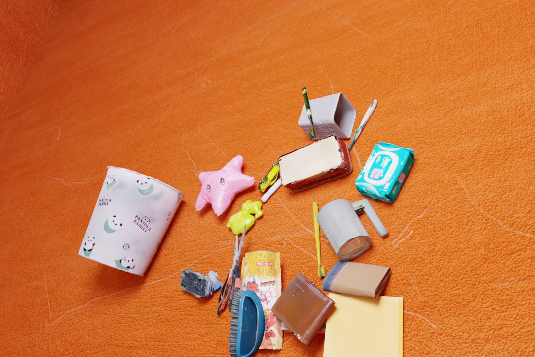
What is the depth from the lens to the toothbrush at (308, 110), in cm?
113.2
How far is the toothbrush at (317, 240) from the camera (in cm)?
102.7
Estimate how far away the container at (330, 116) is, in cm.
115.4
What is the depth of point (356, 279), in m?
0.888
